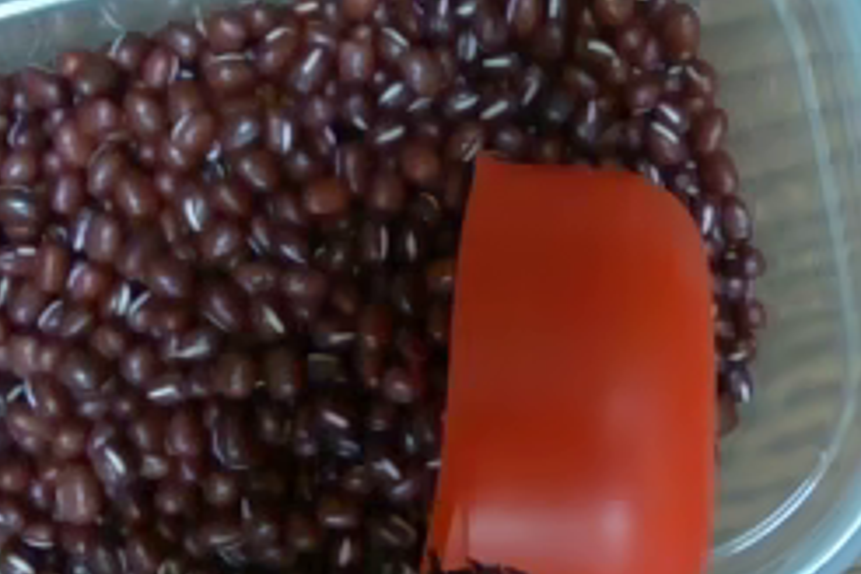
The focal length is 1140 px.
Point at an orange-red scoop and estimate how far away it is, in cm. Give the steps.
Location: (582, 397)
Endpoints: (448, 393), (712, 421)
Span in the image = sqrt((712 - 448)^2 + (421 - 393)^2) = 265 px
Real span ≈ 3.1 cm
Depth = focal length * real span / span in the image = 1140 * 3.1 / 265 = 13.3 cm
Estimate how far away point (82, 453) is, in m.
0.169
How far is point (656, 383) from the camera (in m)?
0.127
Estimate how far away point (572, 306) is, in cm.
12.9
